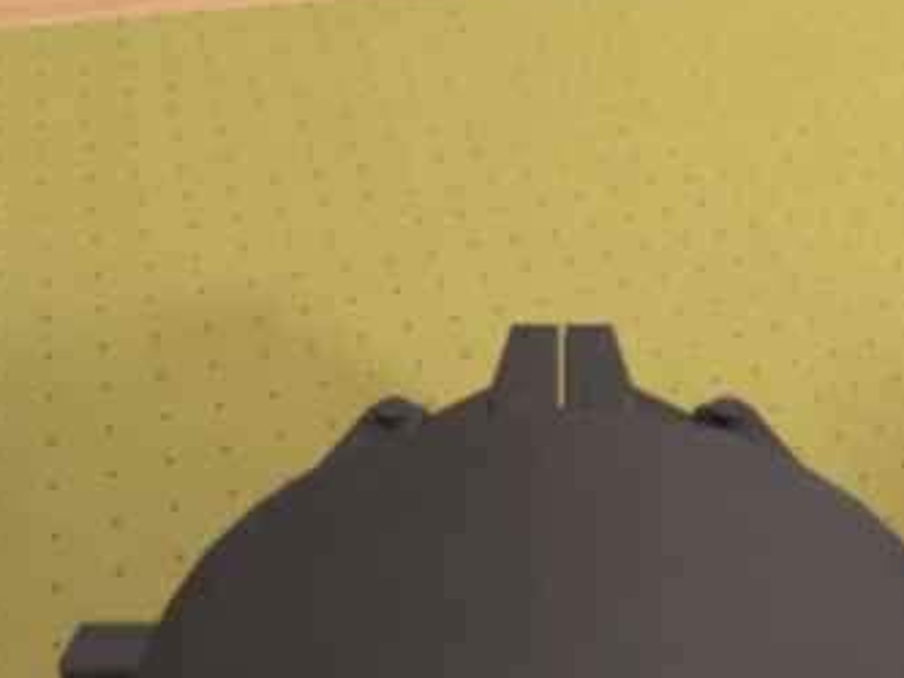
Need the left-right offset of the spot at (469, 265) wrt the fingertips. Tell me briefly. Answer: Just about 1.7cm to the left.
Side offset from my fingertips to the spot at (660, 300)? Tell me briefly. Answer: Best guess: 1.8cm to the right.
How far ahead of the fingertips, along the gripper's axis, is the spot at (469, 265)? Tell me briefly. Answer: Close to 4.4cm.
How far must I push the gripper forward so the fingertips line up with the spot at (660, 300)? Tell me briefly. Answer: 4.1cm or so.
